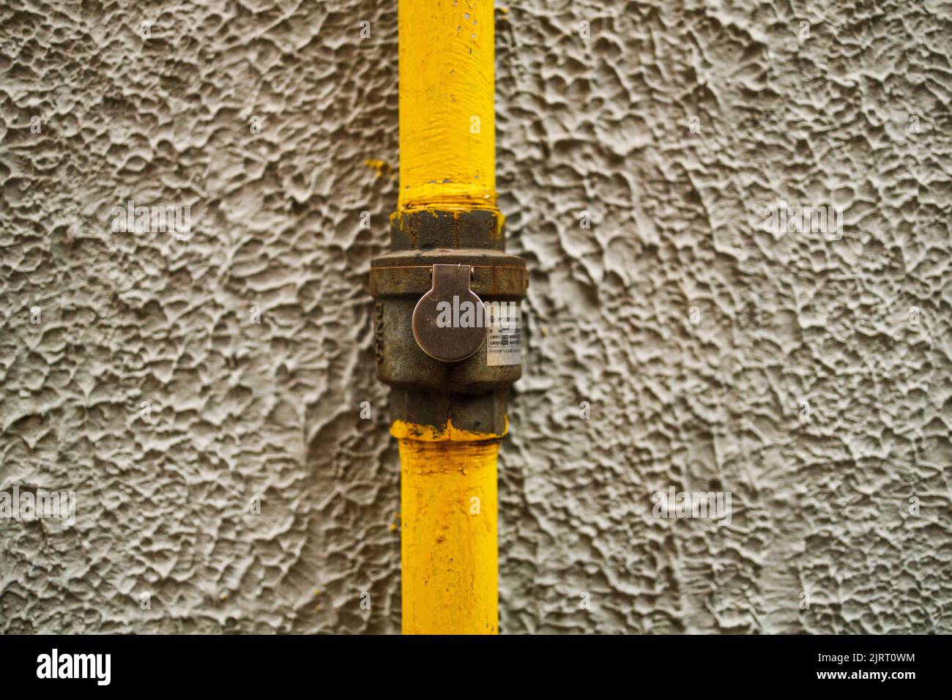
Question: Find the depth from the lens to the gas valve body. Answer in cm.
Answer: approx. 23.6 centimeters

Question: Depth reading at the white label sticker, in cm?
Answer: approx. 25.1 centimeters

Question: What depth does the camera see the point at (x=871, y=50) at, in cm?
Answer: approx. 29.8 centimeters

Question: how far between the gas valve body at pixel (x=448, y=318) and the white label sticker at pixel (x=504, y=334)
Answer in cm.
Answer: approx. 2.5 centimeters

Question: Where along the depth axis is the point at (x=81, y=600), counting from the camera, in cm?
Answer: approx. 29.3 centimeters

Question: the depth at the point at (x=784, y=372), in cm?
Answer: approx. 29.9 centimeters

